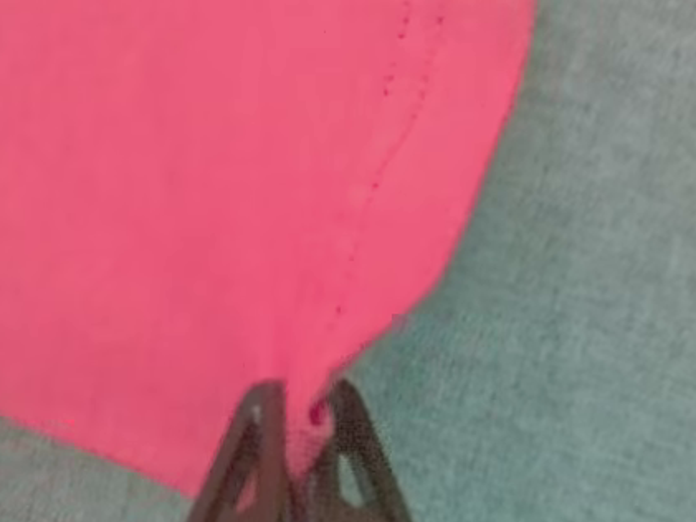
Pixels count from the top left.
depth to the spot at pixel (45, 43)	14.5 centimeters
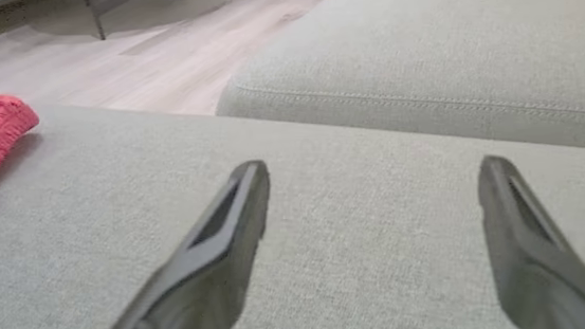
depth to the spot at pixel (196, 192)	34.4 centimeters
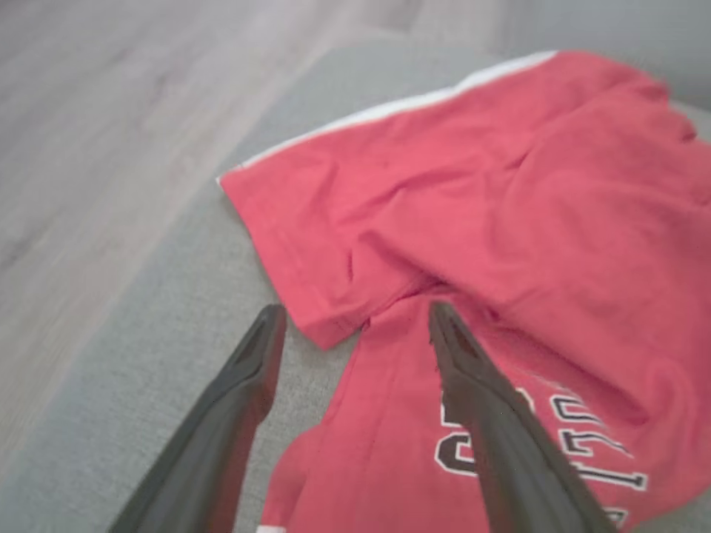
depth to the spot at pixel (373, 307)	15.7 centimeters
